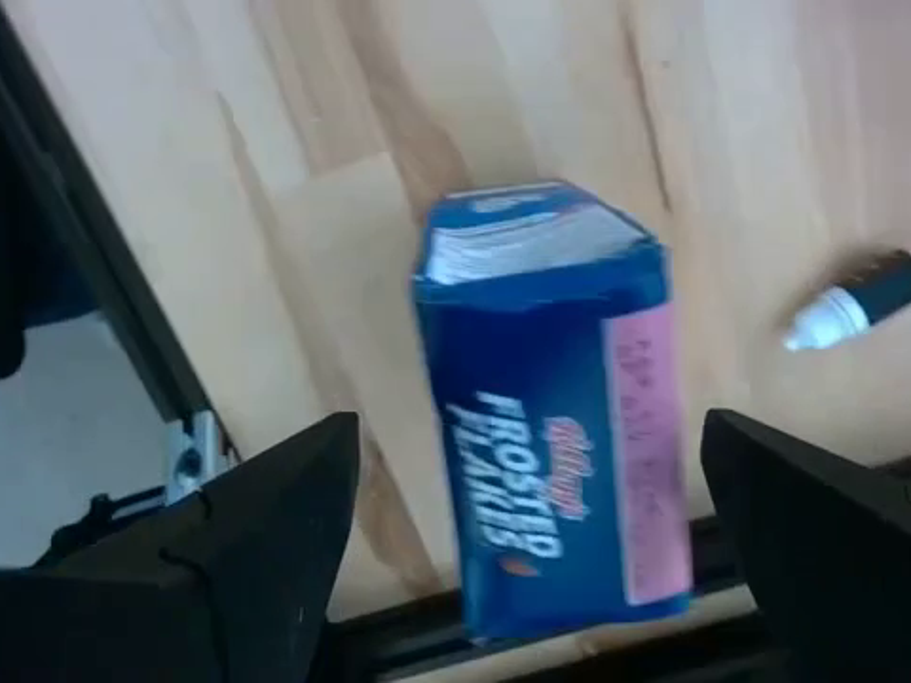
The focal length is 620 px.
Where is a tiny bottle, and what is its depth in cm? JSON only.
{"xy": [891, 283], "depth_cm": 20.2}
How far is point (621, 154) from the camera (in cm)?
20.3
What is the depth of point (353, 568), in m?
0.26
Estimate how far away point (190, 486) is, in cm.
22.9
